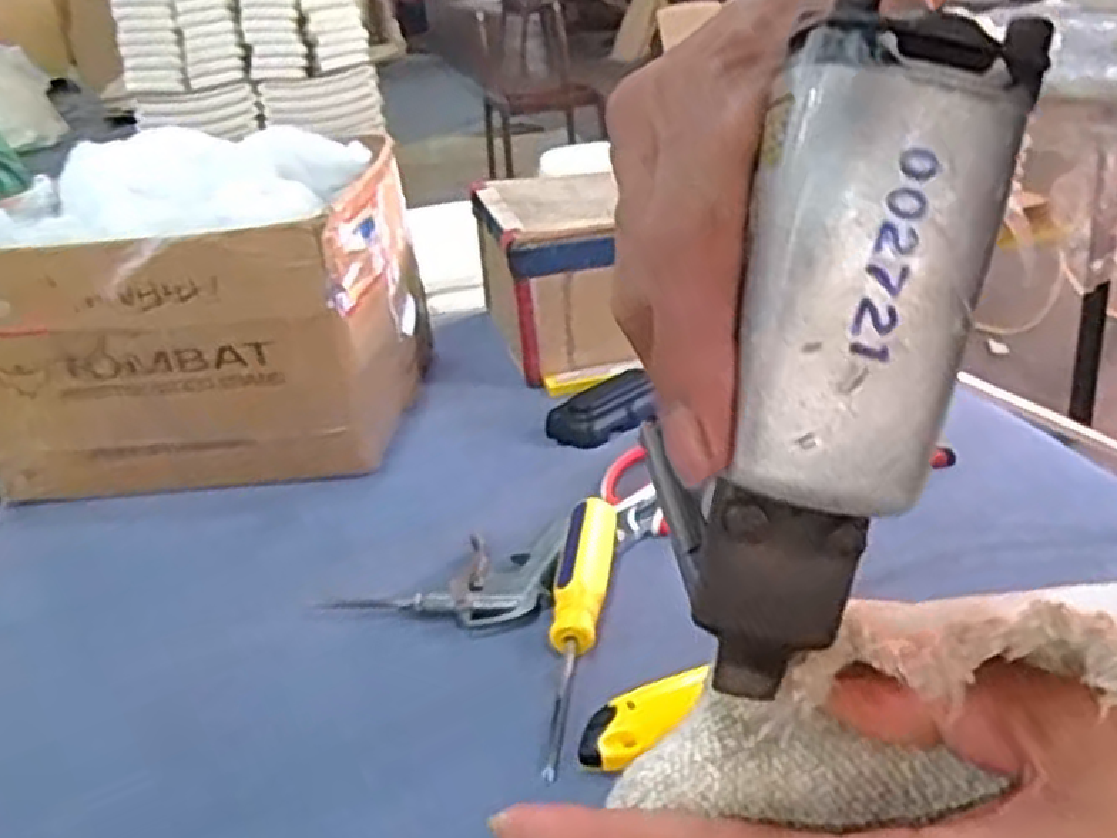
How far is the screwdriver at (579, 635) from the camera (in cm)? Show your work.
Opposite edges: (604, 498), (543, 776)
Actual size across the line of sight ≈ 15.4 cm
Size in the image = √((604 − 543)² + (776 − 498)²) = 285 px
Focal length ≈ 1040 px
Depth = focal length × actual size / size in the image = 1040 × 15.4 / 285 = 56.2 cm
